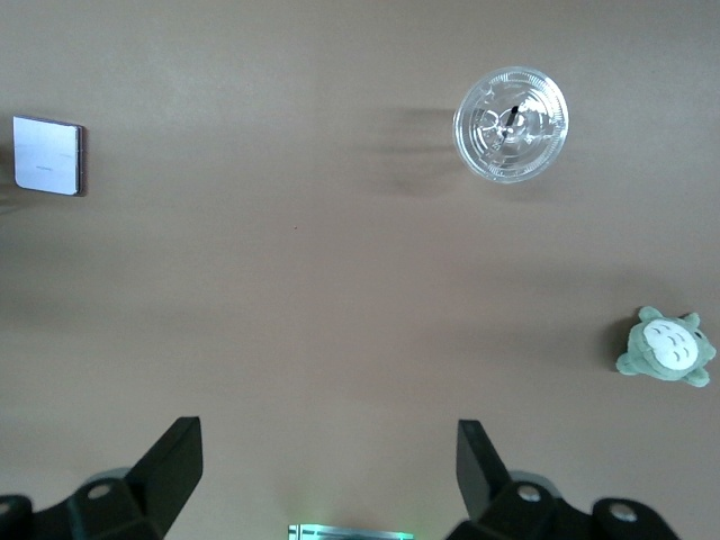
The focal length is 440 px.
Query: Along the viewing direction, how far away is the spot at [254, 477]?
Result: about 65 cm
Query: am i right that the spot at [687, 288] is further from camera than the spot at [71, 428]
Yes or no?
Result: no
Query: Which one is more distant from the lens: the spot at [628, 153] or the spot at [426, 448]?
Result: the spot at [426, 448]
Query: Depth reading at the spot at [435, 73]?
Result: about 50 cm
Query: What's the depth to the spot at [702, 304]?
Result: about 56 cm
